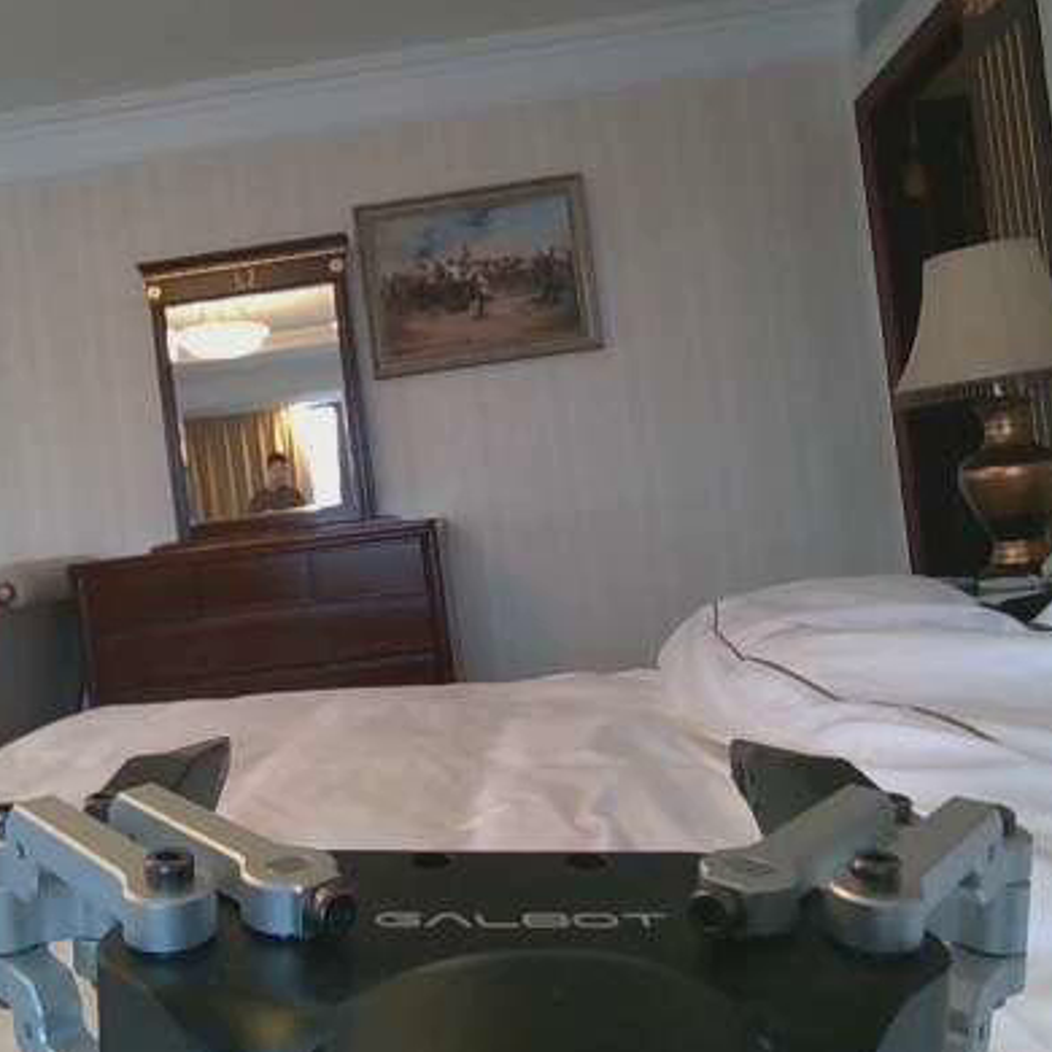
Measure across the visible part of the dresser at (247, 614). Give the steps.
True span: about 108.7 cm
Edges: (83, 629), (443, 597)
Apparent span = sqrt((443 - 83)^2 + (629 - 597)^2) = 361 px
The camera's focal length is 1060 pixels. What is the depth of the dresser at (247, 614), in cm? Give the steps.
Depth = focal length * true span / apparent span = 1060 * 108.7 / 361 = 319.2 cm
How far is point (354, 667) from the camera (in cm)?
307.9
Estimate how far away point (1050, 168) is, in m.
2.276
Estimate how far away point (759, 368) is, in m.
3.404
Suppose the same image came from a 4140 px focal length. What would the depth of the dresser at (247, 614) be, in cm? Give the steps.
Depth = focal length * true span / apparent span = 4140 * 108.7 / 361 = 1246.6 cm
